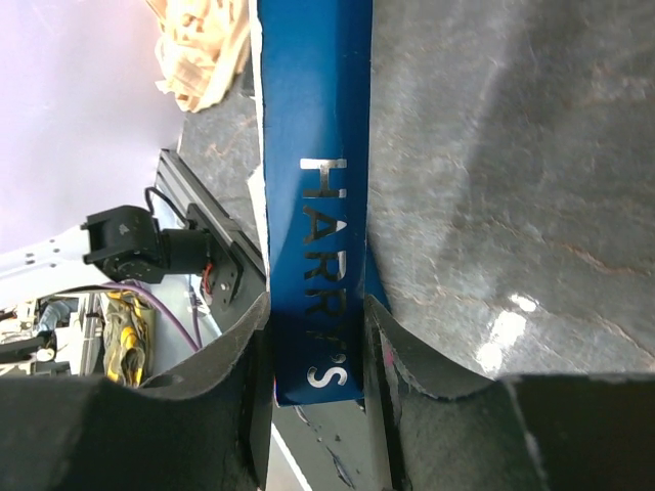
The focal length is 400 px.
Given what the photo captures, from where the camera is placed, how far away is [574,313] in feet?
0.69

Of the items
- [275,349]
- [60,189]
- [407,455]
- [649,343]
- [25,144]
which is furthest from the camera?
[60,189]

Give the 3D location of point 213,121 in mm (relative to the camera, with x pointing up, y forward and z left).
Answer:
(183, 583, 164)

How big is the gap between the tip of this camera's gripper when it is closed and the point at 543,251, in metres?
0.15

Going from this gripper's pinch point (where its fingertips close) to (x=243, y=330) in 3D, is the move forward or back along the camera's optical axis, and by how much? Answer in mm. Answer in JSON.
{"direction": "back", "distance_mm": 45}

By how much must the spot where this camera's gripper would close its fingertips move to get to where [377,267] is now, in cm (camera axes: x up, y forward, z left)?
(0.4, 17.3, -4.3)

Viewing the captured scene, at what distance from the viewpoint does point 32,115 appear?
2.066ft

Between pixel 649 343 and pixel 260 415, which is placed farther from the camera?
pixel 649 343

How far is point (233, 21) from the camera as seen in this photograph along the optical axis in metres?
0.48

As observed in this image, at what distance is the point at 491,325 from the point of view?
0.25m

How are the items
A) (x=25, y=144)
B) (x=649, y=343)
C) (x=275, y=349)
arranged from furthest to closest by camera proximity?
1. (x=25, y=144)
2. (x=649, y=343)
3. (x=275, y=349)

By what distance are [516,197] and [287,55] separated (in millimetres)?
184

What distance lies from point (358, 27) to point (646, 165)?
170 mm

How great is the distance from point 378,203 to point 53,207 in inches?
25.93

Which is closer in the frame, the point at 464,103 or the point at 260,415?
the point at 260,415

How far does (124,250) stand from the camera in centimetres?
45.1

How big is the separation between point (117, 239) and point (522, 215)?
16.55 inches

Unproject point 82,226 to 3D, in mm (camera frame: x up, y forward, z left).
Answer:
(23, 466, 286)

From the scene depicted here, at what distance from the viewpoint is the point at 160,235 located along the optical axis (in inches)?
20.06

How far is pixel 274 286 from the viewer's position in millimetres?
118

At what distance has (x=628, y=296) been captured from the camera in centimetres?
19.2

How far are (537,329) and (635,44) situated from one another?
0.498ft

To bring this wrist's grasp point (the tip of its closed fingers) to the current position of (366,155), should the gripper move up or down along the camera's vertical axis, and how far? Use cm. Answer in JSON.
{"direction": "up", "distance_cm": 4.6}

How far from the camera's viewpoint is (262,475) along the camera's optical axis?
0.347ft

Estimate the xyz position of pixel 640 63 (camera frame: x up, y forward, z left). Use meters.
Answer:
(0.088, 0.191, -0.151)

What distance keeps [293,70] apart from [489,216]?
187mm

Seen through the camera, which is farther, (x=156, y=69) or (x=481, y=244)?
(x=156, y=69)
